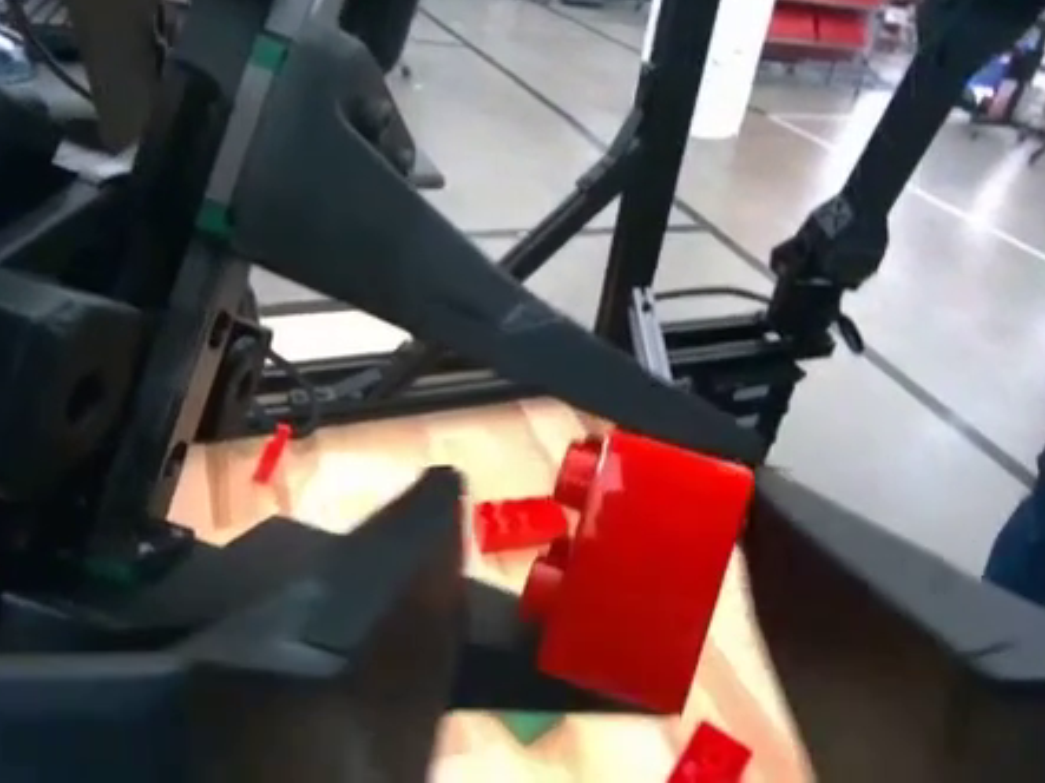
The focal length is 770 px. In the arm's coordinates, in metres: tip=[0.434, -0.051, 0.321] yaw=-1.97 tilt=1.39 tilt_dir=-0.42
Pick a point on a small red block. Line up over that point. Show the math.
Small red block: at (520, 524)
Where the gripper would land: (605, 498)
Gap right in the picture: about 0.014 m (measured in the arm's xy plane; from this camera angle, the point appears left of the landing spot)
Gap up in the picture: about 0.325 m (measured in the arm's xy plane; from this camera angle, the point appears below the landing spot)
Picture right, in the arm's axes = (cos(yaw), sin(yaw)) = (cos(-1.97), sin(-1.97)) = (-0.389, -0.921)
Picture up, in the arm's axes = (-sin(yaw), cos(yaw)) = (0.921, -0.389)
Move = gap right * picture right + gap up * picture up = 0.014 * (-0.389, -0.921) + 0.325 * (0.921, -0.389) = (0.294, -0.139) m
Target = tip + move = (0.434, -0.051) + (0.294, -0.139) = (0.728, -0.190) m
Length of the move = sqrt(0.294^2 + (-0.139)^2) = 0.325 m
Lined up already (within 0.02 m)? 0.325 >= 0.02, so no
